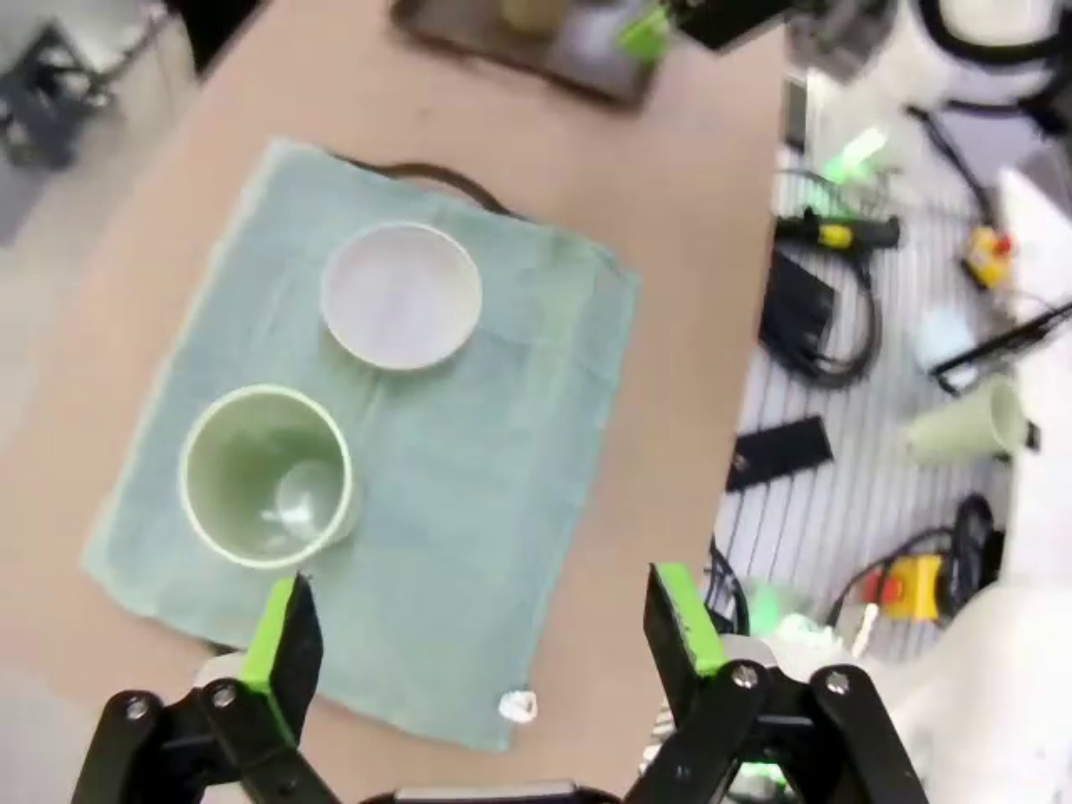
1. Can you see whether the white bowl at x=399, y=292 or the cup at x=984, y=422 is farther from the camera? Return JSON.
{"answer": "cup"}
2. How wide is the white bowl at x=399, y=292 from the gripper's point of view? In centimetres, please. Return JSON.
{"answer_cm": 11.9}
